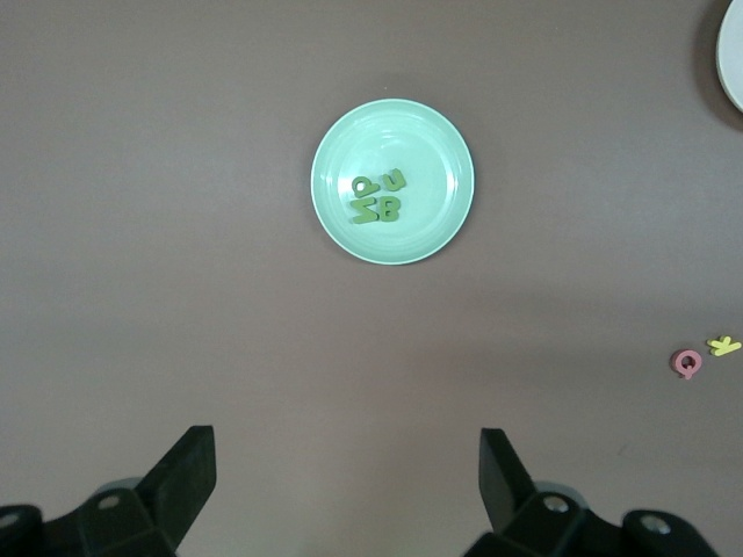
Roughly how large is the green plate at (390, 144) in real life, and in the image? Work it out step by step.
Actual span ≈ 19.9 cm
Edge pixels: (392, 99), (392, 263)
Span in the image = 263 - 99 = 164 px
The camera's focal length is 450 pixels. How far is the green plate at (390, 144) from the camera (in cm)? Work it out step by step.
Distance from the camera = focal length * actual span / span in the image = 450 * 19.9 / 164 = 54.6 cm
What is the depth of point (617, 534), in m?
0.10
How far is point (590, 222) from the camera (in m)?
0.57
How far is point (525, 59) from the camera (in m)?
0.55
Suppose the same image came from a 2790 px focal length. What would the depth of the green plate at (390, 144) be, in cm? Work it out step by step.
Distance from the camera = focal length * actual span / span in the image = 2790 * 19.9 / 164 = 338.5 cm
